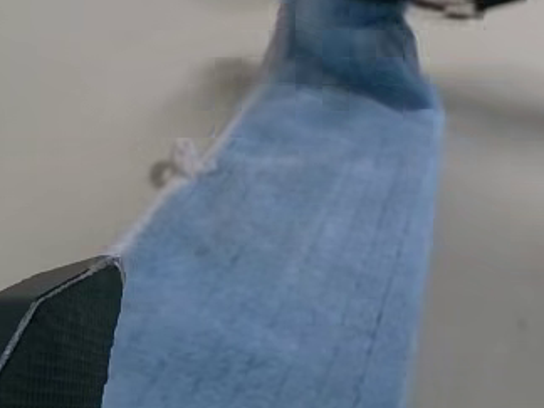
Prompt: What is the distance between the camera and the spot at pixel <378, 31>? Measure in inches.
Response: 15.5 inches.

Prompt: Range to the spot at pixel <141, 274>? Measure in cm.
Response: It's about 24.4 centimeters away.

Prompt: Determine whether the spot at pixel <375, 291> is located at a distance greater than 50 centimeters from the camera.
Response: no

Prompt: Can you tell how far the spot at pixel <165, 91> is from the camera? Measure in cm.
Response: I'd estimate 40.2 centimeters.

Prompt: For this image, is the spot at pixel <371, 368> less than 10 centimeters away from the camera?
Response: no

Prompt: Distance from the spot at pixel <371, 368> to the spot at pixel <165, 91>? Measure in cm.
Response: Roughly 24.5 centimeters in a straight line.

